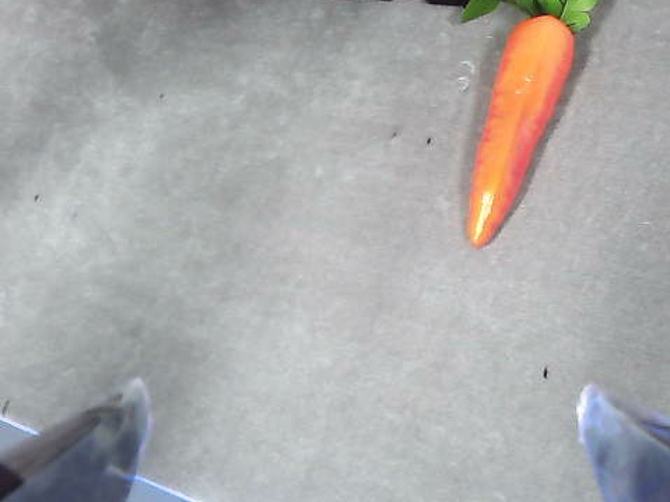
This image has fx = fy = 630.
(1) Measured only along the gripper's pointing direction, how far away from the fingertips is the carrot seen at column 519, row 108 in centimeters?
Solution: 25.8 cm more.
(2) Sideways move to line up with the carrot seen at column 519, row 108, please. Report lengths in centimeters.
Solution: Best guess: 8.7 cm to the right.
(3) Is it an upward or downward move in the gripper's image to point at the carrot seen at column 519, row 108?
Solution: The answer is up.
